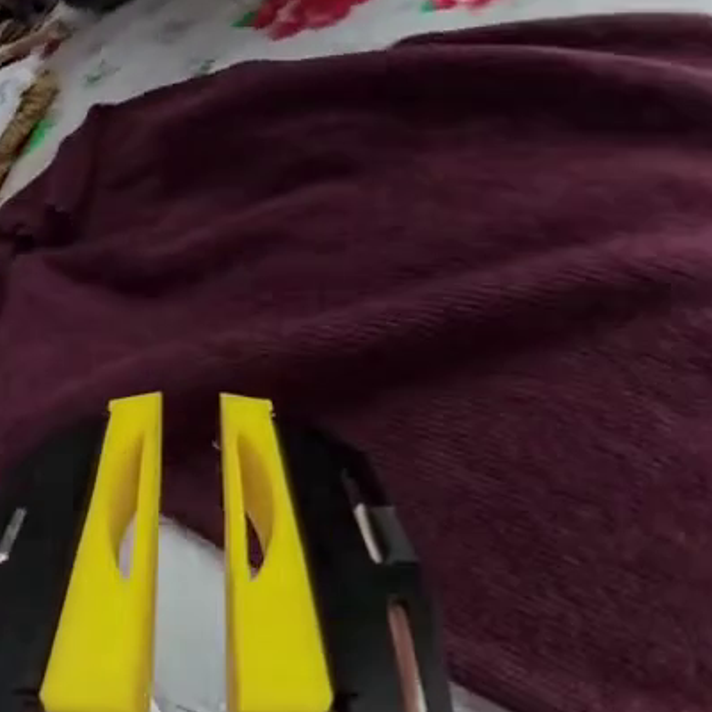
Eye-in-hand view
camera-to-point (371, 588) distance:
7.5 cm.
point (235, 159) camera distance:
32.4 cm.
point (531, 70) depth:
24.9 cm.
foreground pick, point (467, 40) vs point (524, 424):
Point (524, 424).
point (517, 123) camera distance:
25.9 cm.
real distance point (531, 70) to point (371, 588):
27.1 cm.
